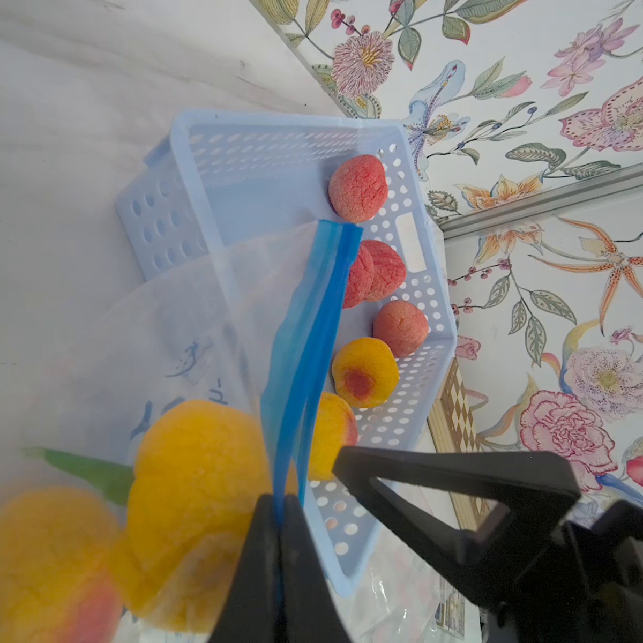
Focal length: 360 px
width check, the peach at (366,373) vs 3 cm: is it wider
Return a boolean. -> True
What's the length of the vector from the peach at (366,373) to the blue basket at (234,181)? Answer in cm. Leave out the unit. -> 19.2
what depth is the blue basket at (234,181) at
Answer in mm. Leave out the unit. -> 284
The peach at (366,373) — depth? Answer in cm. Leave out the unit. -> 32.8
